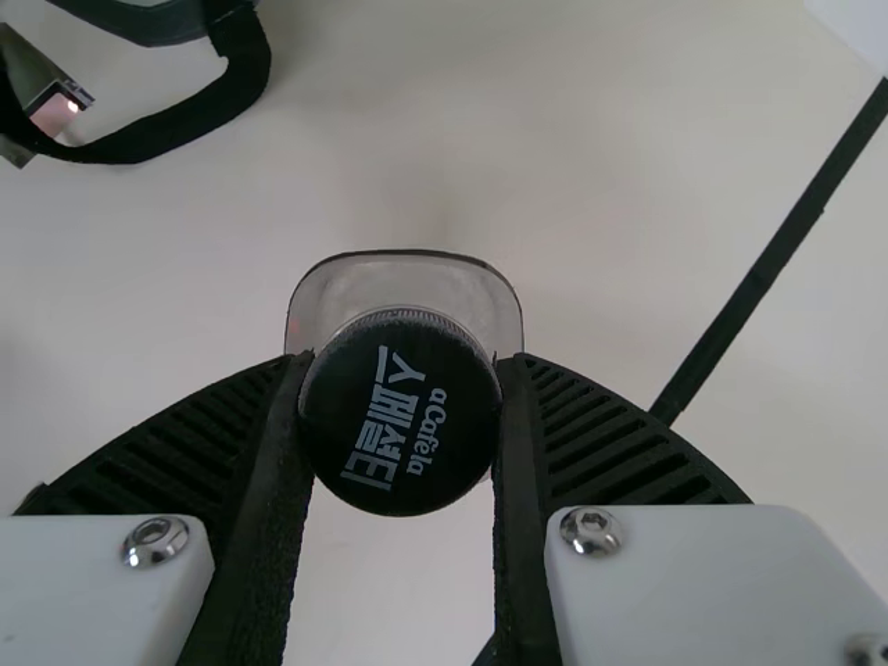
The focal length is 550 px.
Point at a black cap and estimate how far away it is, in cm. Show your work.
Position in the image: (398, 398)
Endpoints: (399, 308), (399, 515)
Size in the image = 515 - 308 = 207 px
Physical size ≈ 4.0 cm
Depth = focal length * physical size / size in the image = 550 * 4.0 / 207 = 10.6 cm
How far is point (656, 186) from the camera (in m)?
0.363
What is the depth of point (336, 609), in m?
0.311
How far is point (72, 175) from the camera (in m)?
0.314
